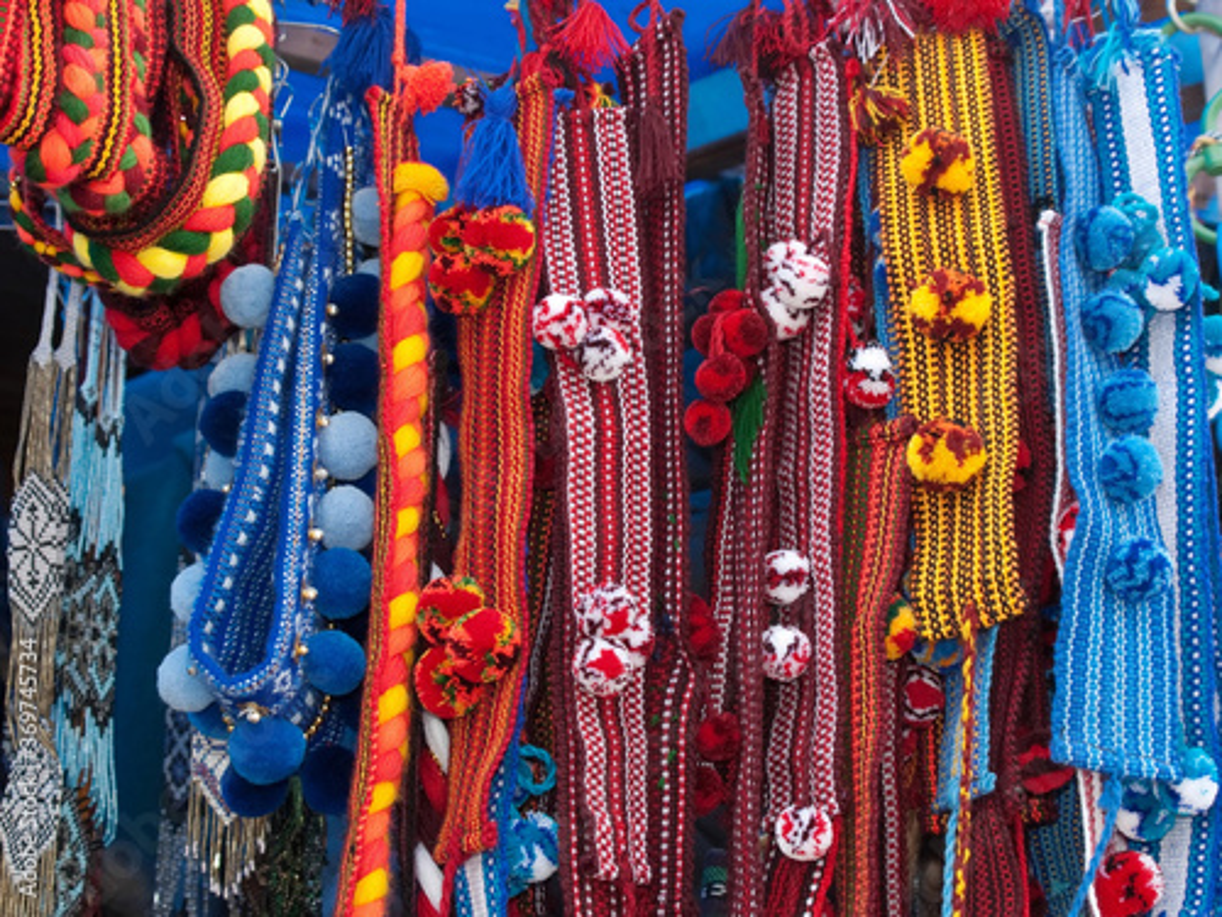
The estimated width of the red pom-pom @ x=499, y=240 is 1.6 inches.
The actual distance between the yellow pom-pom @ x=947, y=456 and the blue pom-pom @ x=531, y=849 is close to 12.5 inches.
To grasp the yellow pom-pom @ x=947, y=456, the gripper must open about 1.7 inches.
